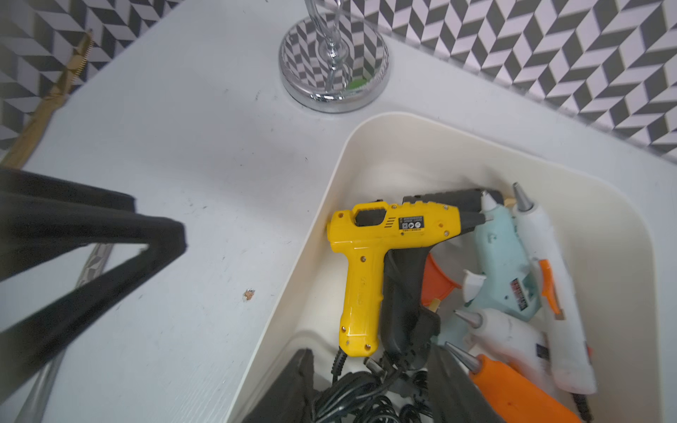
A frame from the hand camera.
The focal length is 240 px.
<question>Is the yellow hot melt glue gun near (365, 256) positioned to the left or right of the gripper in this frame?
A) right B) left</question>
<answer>A)</answer>
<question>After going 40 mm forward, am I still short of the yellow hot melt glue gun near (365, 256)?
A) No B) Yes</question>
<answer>B)</answer>
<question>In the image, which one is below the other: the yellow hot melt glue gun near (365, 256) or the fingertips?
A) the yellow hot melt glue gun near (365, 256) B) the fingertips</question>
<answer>B)</answer>
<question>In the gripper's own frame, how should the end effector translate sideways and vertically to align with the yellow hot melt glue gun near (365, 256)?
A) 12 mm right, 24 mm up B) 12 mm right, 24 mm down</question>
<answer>B)</answer>
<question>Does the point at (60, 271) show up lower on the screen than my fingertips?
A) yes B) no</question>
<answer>B)</answer>
